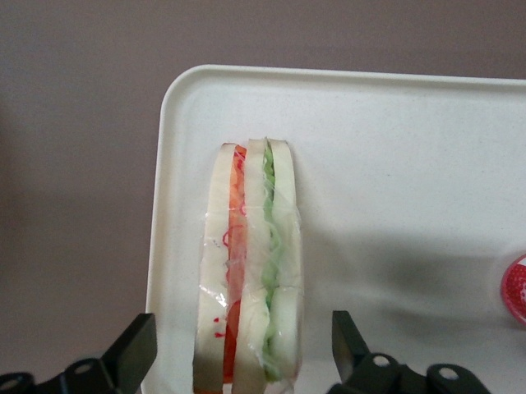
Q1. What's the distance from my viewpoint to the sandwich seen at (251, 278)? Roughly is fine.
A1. roughly 145 millimeters

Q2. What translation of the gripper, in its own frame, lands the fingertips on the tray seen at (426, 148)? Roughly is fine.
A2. 113 millimeters to the right, 79 millimeters up, 47 millimeters forward

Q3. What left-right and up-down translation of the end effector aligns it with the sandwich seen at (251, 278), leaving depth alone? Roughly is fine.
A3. 5 millimeters to the right, 20 millimeters up

